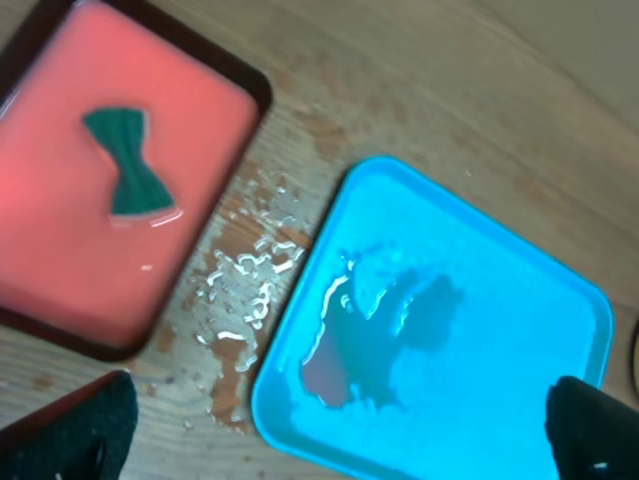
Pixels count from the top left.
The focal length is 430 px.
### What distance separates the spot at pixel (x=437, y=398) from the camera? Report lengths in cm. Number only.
45.5

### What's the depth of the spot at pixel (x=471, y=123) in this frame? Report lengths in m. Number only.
0.510

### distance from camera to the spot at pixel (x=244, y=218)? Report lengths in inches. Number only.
16.0

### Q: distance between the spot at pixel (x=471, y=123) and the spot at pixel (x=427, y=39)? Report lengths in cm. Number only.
11.1

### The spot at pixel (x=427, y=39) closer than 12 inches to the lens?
No

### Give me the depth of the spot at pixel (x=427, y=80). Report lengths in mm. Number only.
494

